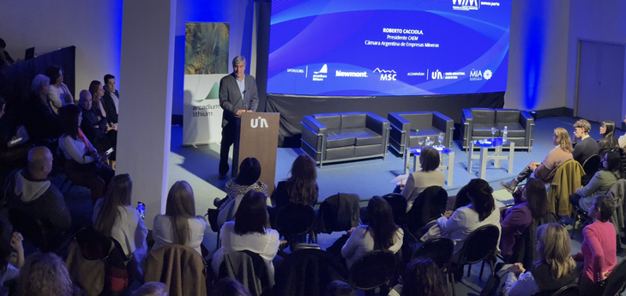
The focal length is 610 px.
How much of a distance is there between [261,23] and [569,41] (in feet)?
24.3

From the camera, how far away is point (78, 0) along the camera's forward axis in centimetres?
941

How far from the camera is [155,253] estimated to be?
395 cm

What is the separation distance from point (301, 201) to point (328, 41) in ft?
16.1

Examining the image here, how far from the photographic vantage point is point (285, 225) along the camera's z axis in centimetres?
519

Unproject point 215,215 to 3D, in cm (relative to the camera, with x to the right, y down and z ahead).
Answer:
(-86, 60, 543)

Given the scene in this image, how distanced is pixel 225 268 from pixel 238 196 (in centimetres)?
117

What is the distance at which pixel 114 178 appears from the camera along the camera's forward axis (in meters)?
4.47

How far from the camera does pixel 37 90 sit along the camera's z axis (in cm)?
704

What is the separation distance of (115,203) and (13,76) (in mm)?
3838

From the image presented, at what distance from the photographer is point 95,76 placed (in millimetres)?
9977

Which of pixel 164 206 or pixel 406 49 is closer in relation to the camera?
pixel 164 206

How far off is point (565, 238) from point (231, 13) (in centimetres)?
658

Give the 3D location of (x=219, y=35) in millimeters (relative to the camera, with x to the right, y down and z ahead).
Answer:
(-1369, -1653, 8992)

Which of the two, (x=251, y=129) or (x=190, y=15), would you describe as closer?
(x=251, y=129)

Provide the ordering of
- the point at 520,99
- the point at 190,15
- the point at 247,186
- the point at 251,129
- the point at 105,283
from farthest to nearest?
the point at 520,99, the point at 190,15, the point at 251,129, the point at 247,186, the point at 105,283

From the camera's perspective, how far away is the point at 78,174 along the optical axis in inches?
244

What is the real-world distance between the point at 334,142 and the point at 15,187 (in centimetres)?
476

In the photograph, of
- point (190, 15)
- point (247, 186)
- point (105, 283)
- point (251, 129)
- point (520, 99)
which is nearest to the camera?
point (105, 283)

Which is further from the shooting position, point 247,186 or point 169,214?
point 247,186

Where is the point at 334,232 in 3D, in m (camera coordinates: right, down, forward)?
(0.23, 0.91, 6.53)

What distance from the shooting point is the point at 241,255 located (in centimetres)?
407

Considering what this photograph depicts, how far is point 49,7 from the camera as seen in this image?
29.0 feet
